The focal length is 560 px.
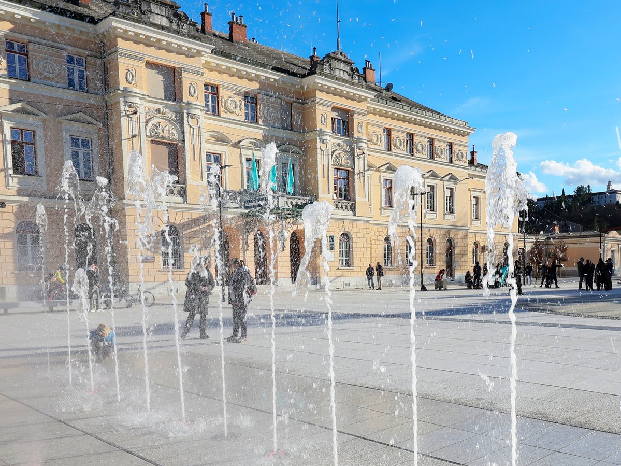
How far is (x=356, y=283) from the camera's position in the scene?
125 feet

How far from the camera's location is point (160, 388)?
7.53 metres

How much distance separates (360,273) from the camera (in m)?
38.3

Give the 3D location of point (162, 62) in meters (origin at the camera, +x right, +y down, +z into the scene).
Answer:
(-7.01, -8.35, 30.15)

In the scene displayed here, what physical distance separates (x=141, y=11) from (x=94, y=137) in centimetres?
653

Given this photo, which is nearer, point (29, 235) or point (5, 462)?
point (5, 462)

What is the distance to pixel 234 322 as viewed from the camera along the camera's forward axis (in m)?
11.8

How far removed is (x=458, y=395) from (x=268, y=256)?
98.7ft

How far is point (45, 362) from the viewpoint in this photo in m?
10.00

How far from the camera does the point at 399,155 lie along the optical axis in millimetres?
42531

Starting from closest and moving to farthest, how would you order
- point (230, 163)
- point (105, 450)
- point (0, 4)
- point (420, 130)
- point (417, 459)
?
point (417, 459), point (105, 450), point (0, 4), point (230, 163), point (420, 130)

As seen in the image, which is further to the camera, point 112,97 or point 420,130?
point 420,130

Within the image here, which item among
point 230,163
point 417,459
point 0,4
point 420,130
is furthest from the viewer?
point 420,130

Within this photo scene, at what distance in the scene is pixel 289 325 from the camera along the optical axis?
14.8 m

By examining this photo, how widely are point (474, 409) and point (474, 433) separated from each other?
0.80 meters

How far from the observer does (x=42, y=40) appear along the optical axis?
28420 millimetres

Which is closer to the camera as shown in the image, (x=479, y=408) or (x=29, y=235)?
(x=479, y=408)

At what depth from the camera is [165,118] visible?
30.5m

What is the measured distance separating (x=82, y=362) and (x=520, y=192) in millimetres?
7989

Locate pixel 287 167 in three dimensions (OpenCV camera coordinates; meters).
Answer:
(-1.13, -4.05, 36.33)

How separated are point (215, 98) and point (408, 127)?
16.1m

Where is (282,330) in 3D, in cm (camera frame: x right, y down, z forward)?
(-58, 238, 1353)

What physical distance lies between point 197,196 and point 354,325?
1872 cm
